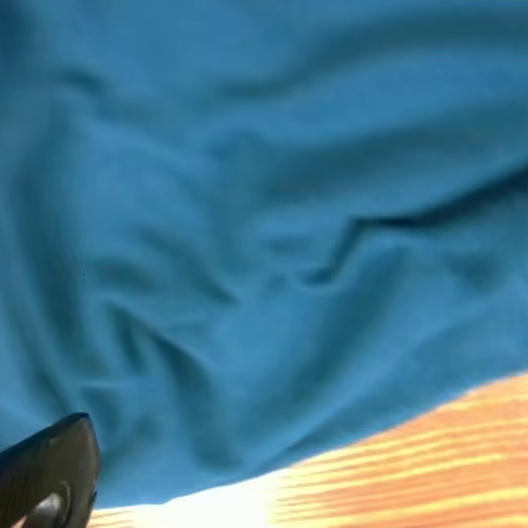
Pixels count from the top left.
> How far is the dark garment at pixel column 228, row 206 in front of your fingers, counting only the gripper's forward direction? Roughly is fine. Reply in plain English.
The dark garment is 13 centimeters ahead.
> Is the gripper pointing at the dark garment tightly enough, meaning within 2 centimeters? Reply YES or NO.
NO
